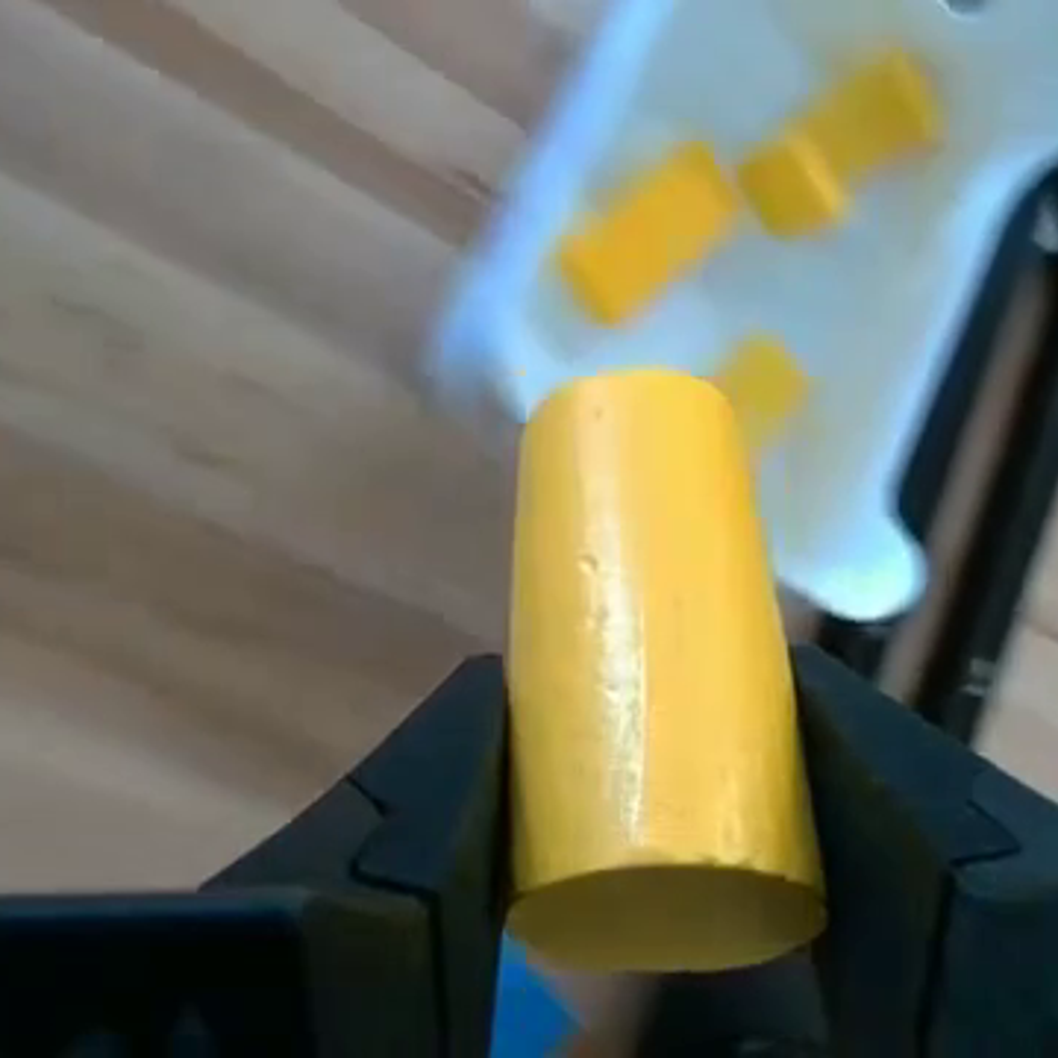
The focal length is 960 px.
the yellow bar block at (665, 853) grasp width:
0.028 m.
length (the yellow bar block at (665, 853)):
0.065 m.
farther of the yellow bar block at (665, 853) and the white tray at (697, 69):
The white tray.
